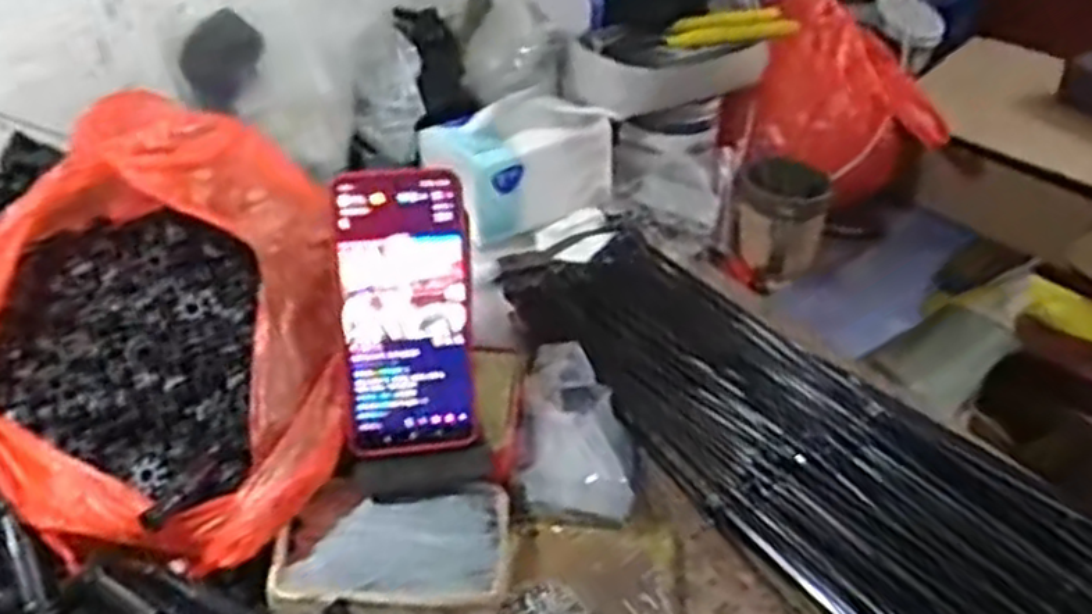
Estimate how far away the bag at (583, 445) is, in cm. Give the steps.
Opposite edges: (574, 341), (574, 522)
Physical size across the line of sight ~ 12.0 cm
Apparent size = 522 - 341 = 181 px
Focal length ~ 970 px
Depth = focal length * physical size / apparent size = 970 * 12.0 / 181 = 64.3 cm
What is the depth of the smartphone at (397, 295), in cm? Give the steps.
Opposite edges: (397, 169), (419, 453)
Physical size across the line of sight ~ 16.6 cm
Apparent size = sqrt((419 - 397)**2 + (453 - 169)**2) = 285 px
Depth = focal length * physical size / apparent size = 970 * 16.6 / 285 = 56.5 cm
